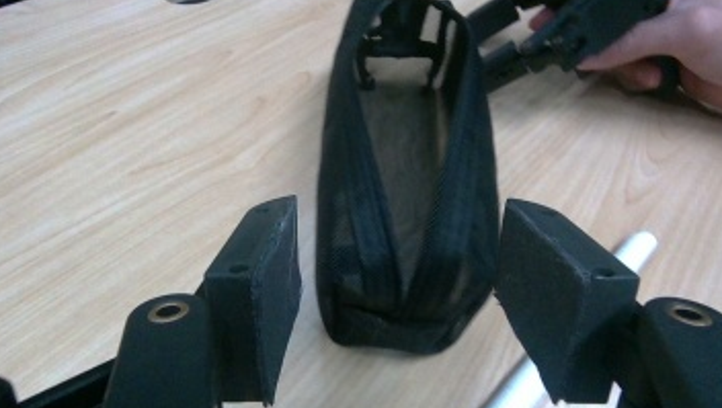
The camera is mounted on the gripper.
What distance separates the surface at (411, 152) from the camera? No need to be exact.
Maybe 27 cm.
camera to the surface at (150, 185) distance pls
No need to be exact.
I'd estimate 24 cm.
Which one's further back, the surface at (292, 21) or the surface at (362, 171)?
The surface at (292, 21), by depth.
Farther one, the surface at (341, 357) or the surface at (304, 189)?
The surface at (304, 189) is further away.
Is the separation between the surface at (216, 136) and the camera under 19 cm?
nope
